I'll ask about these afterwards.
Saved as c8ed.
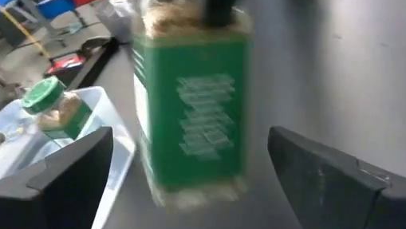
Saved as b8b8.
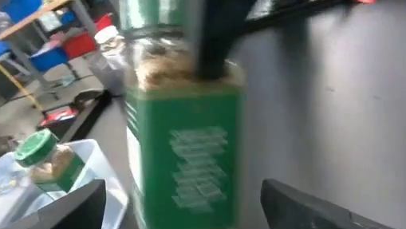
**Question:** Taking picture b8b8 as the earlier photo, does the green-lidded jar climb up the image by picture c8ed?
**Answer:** yes

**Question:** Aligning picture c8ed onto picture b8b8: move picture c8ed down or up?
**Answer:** down

